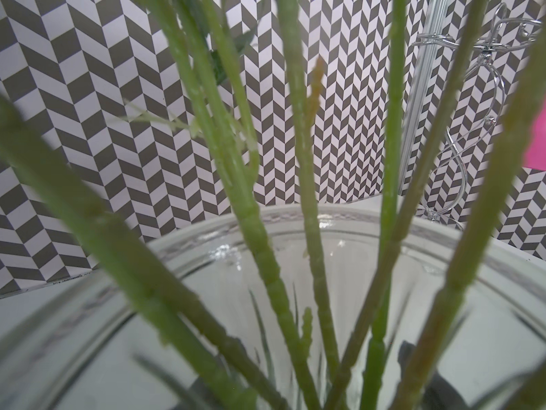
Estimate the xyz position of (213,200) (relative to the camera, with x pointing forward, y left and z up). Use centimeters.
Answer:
(47.0, 11.3, 0.7)

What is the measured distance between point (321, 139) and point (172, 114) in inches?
12.03

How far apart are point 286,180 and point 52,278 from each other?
417mm

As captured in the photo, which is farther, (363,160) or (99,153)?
(363,160)

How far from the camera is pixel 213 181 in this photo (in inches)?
17.93

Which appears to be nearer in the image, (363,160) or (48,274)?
(48,274)

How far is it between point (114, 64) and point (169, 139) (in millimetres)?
105

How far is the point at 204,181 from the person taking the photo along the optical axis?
449mm

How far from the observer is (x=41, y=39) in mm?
298

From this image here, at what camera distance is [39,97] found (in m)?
0.31

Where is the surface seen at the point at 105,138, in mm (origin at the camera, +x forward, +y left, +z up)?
(356, 232, 87)

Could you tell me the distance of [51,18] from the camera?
11.60 inches

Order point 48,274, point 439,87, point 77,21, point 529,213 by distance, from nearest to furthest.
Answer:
point 77,21 < point 48,274 < point 529,213 < point 439,87

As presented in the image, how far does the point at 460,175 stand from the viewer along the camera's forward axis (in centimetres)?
59.8

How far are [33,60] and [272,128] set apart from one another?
12.41 inches

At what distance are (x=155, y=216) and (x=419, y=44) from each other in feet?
2.34

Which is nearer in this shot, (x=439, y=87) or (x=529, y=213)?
(x=529, y=213)

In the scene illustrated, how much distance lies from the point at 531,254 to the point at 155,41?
0.87 m

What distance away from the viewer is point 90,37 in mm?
312

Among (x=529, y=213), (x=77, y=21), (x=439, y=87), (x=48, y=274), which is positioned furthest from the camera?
(x=439, y=87)

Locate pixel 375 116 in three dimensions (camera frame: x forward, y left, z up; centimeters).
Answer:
(58.7, -27.5, 22.0)

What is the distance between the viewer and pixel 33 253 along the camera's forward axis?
0.36 meters

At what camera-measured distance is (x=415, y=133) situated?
26.24 inches
